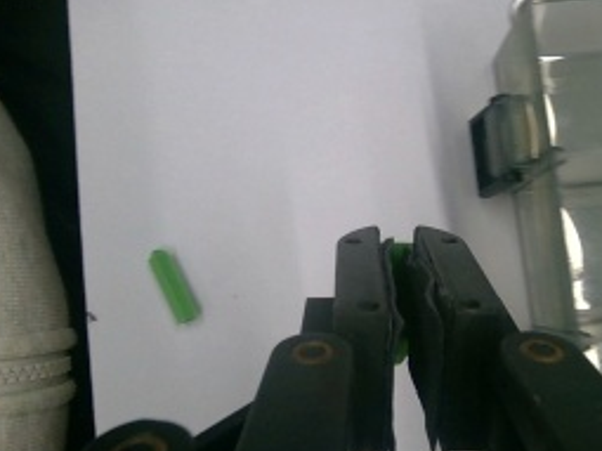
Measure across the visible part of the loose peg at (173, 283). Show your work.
Physical size ≈ 2.7 cm
Edge pixels: (156, 249), (193, 323)
Size in pixels = √((193 − 156)² + (323 − 249)²) = 83 px
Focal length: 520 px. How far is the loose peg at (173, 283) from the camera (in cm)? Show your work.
Distance = focal length × physical size / size in pixels = 520 × 2.7 / 83 = 16.9 cm
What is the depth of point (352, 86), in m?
0.180
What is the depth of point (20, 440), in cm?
18.7
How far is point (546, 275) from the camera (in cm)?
14.5
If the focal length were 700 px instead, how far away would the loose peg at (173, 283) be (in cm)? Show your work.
Distance = focal length × physical size / size in pixels = 700 × 2.7 / 83 = 22.8 cm
